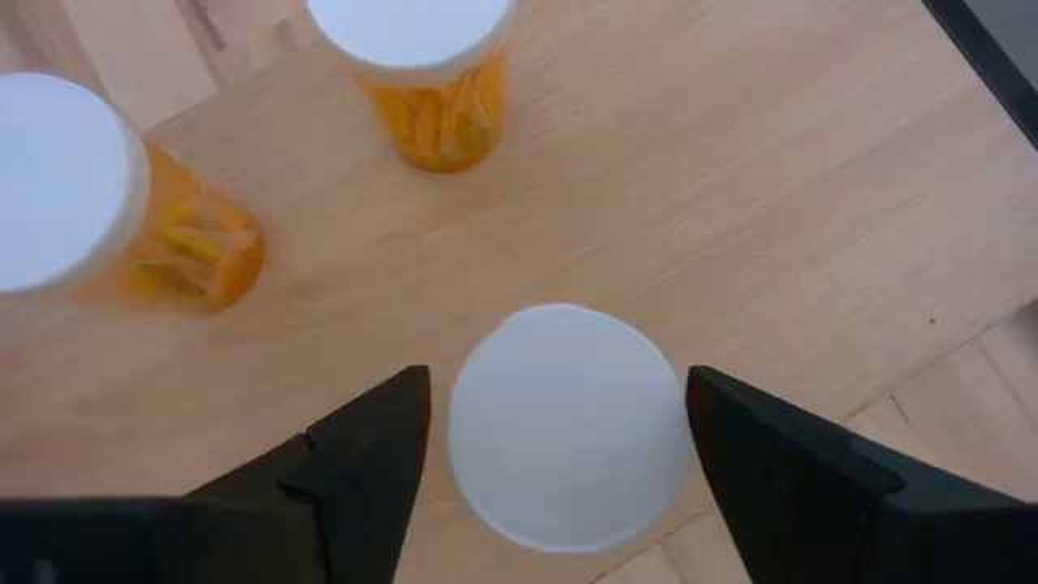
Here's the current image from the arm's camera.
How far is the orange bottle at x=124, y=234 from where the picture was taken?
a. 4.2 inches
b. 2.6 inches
a.
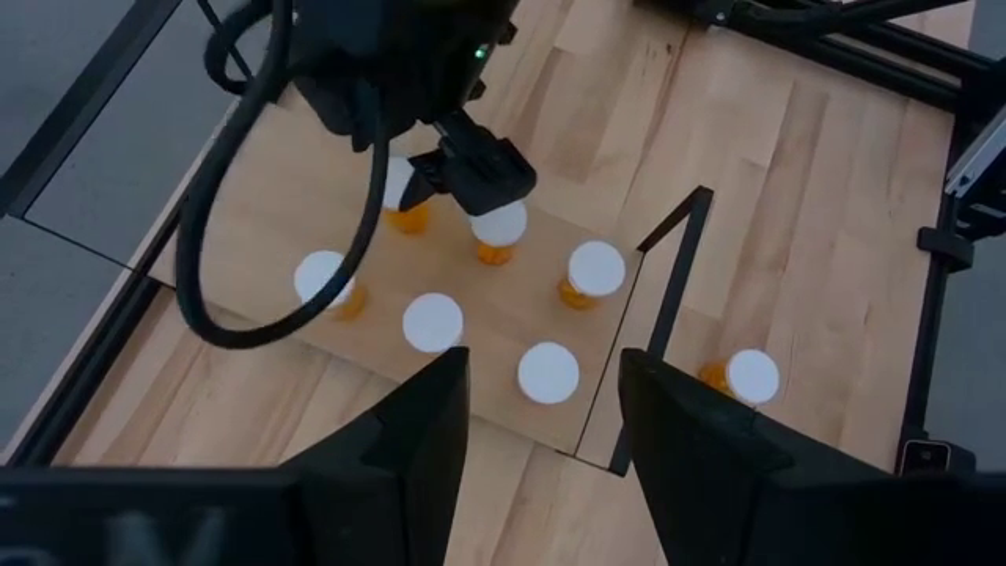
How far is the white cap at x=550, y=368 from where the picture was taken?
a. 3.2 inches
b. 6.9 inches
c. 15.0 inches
c.
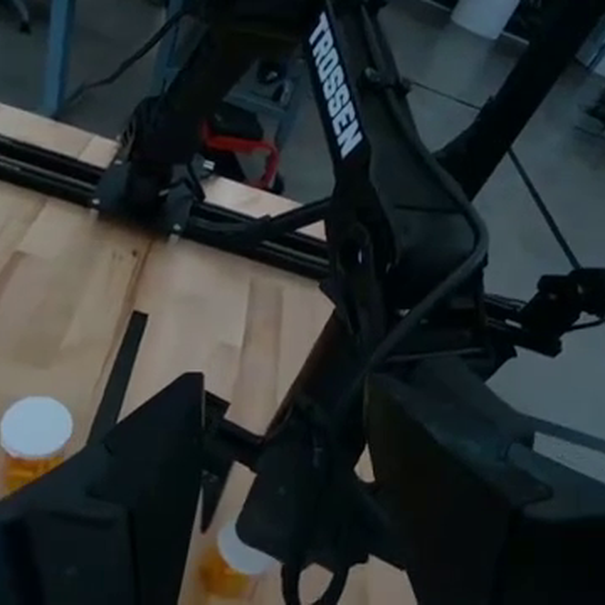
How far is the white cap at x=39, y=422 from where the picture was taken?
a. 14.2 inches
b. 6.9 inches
a.
